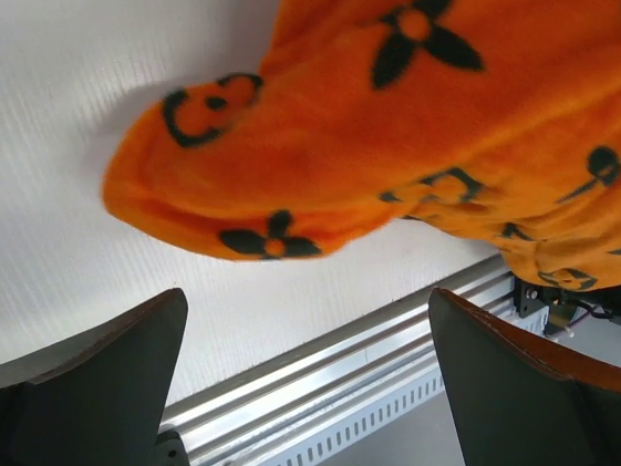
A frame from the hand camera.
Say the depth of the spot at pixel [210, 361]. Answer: 0.343 m
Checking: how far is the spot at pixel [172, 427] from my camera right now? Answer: 0.340 m
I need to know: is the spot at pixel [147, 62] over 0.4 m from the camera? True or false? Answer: false
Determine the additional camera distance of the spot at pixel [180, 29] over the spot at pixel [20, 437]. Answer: 0.207 m
